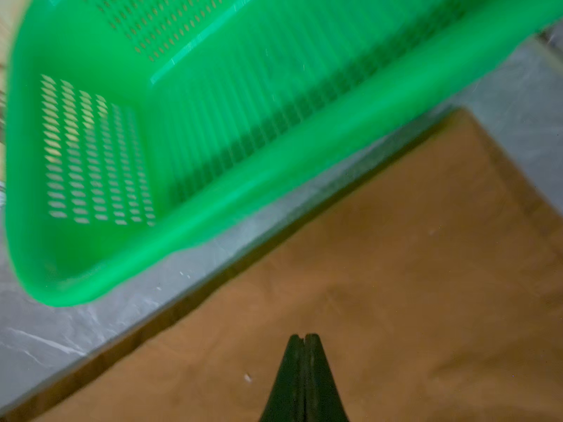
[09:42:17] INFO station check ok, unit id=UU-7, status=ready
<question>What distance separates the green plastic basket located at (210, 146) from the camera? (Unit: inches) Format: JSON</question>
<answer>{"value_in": 9.1}</answer>
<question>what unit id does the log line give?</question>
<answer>UU-7</answer>
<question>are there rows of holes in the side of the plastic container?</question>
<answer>yes, there are</answer>
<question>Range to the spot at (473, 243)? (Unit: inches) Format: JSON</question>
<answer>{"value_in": 5.6}</answer>
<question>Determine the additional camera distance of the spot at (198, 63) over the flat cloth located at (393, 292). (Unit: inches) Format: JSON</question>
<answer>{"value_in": 4.1}</answer>
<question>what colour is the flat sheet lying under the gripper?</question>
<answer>brown</answer>
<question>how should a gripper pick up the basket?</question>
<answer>pinch it by the rim and lift gently</answer>
